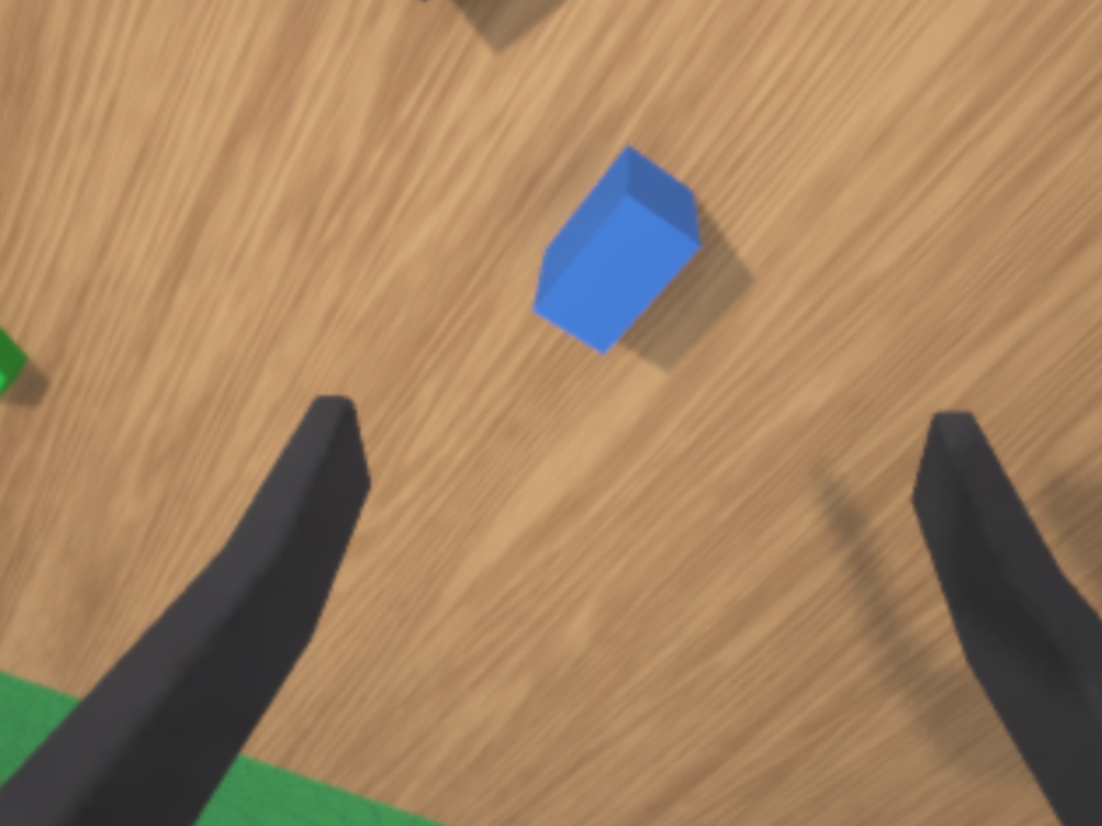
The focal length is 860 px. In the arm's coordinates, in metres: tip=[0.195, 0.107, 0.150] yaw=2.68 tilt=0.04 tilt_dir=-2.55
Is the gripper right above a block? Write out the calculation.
Block: pixel (617, 250)
Spot straight below the gripper: (636, 56)
Offset right in the picture ≈ -0.006 m
Offset up in the picture ≈ -0.058 m
Picture right, in the arm's axes = (cos(yaw), sin(yaw)) = (cos(2.68), sin(2.68)) = (-0.895, 0.445)
Picture up, in the arm's axes = (-sin(yaw), cos(yaw)) = (-0.445, -0.895)
Move = offset right × picture right + offset up × picture up = -0.006 × (-0.895, 0.445) + (-0.058) × (-0.445, -0.895) = (0.031, 0.049) m
New position = tip + move = (0.195, 0.107) + (0.031, 0.049) = (0.226, 0.156) m
Distance to move = √(0.031² + 0.049²) = 0.058 m
Lined up (within 0.02 m)? 0.058 ≥ 0.02, so no
